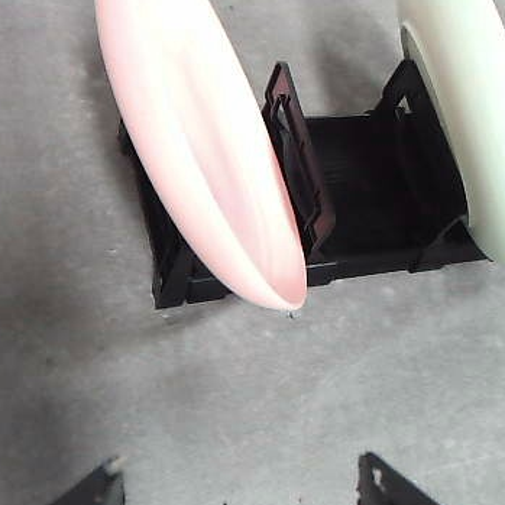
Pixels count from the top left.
So if I just push forward from here, do I pass within 20 millimeters of the pink plate seen at (203, 130)?
A: Yes
B: No
-> B
Are the gripper fingertips closer than 300 millimeters to the rack seen at (376, 174)?
A: No
B: Yes
-> A
camera to the pink plate seen at (203, 130) distance pls
A: 331 millimeters
B: 213 millimeters
-> A
Along the approach direction, how far must the gripper still advance to reach the green plate seen at (484, 115)?
A: 207 millimeters
B: 111 millimeters
C: 388 millimeters
D: 724 millimeters
-> A
